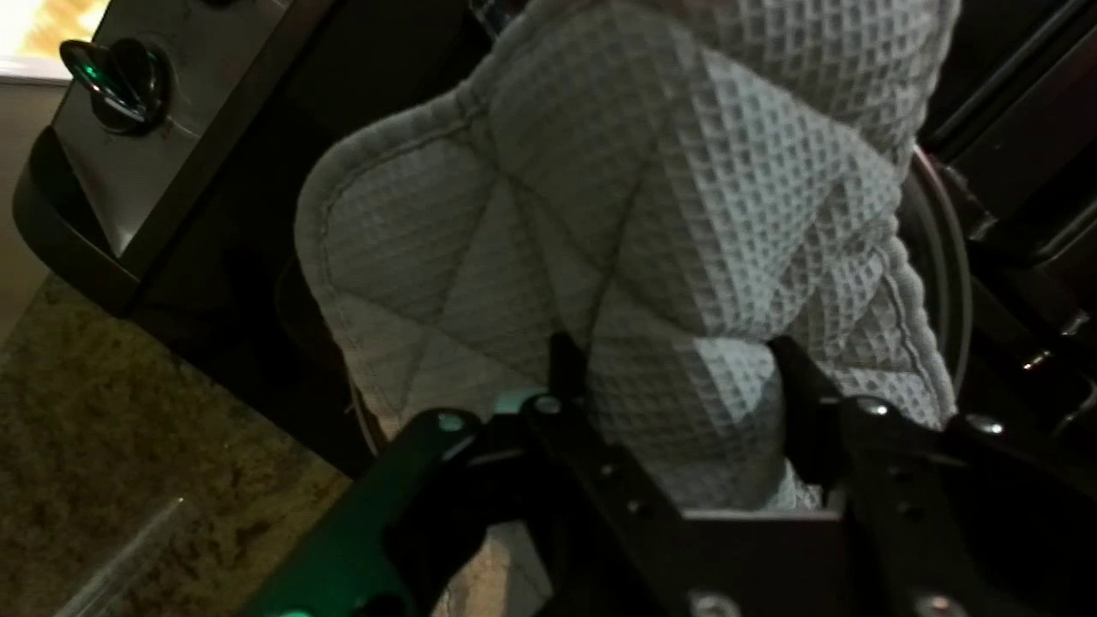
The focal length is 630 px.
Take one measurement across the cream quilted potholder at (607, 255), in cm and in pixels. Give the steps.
Real span ≈ 15.9 cm
Opposite edges: (298, 255), (908, 255)
Apparent span = 908 − 298 = 610 px
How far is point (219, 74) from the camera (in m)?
0.287
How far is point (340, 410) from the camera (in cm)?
32.8
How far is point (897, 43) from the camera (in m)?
0.123
